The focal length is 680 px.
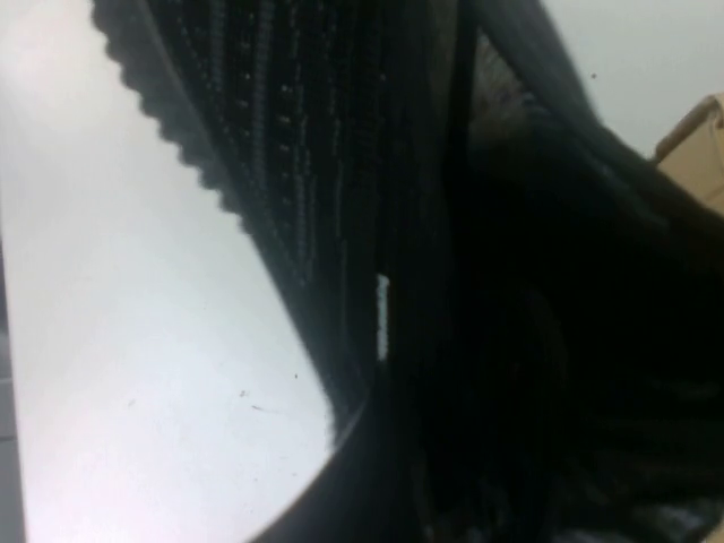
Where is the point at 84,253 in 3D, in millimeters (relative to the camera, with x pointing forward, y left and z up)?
(410, 160, 15)

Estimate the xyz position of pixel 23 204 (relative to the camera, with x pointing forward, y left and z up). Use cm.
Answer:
(41.8, 20.0, 4.6)

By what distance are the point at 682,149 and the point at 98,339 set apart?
1.059 feet

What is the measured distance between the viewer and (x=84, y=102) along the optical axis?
43.4 cm

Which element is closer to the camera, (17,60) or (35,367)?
(35,367)

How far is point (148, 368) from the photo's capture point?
39.2 cm

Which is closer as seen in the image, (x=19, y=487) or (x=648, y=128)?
(x=19, y=487)

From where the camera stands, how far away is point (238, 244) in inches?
16.15

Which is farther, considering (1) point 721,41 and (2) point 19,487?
(1) point 721,41

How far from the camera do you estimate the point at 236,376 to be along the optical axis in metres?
0.390

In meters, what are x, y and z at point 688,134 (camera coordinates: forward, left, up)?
(0.310, -0.151, 0.066)

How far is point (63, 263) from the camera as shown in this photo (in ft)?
1.340

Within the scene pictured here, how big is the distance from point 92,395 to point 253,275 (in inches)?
4.45

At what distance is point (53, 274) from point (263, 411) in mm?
150

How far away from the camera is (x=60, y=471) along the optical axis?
0.378m

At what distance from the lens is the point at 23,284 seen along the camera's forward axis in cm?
40.5

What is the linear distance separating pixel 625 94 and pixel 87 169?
1.111 ft

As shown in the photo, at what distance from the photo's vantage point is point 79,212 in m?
0.416

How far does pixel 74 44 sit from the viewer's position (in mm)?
445

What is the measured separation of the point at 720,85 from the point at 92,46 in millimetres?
401

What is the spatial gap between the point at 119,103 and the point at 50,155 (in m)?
0.053
